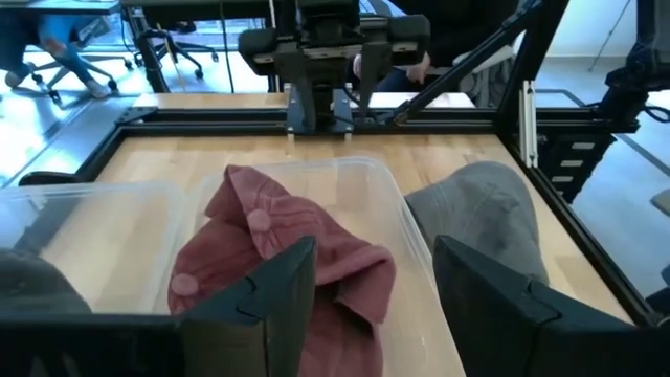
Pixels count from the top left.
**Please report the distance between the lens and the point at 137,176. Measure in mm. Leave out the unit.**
541

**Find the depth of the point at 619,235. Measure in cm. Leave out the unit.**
149.7

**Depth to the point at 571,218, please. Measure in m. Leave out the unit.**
0.496

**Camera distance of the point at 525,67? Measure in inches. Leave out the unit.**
22.7

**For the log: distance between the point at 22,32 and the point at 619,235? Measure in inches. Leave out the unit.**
141.0

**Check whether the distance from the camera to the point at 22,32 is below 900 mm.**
No

